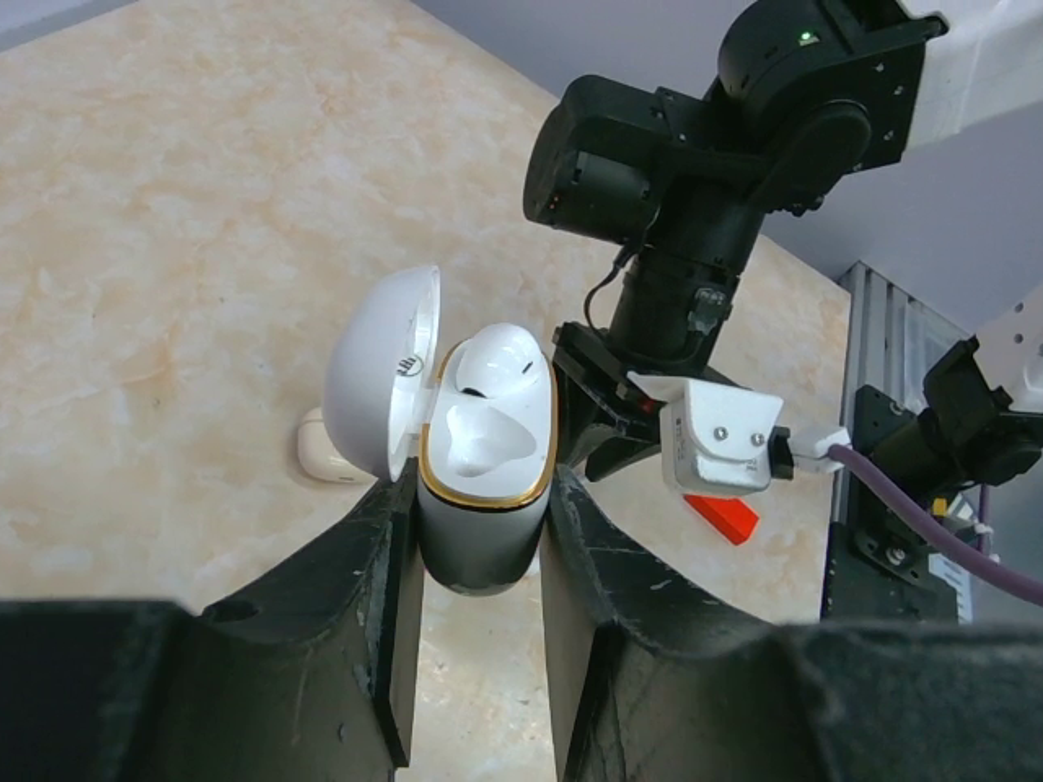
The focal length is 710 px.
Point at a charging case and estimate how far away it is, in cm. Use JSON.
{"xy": [403, 414], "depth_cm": 11.7}
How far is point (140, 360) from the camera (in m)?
0.405
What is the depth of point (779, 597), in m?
0.491
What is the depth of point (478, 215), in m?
0.597
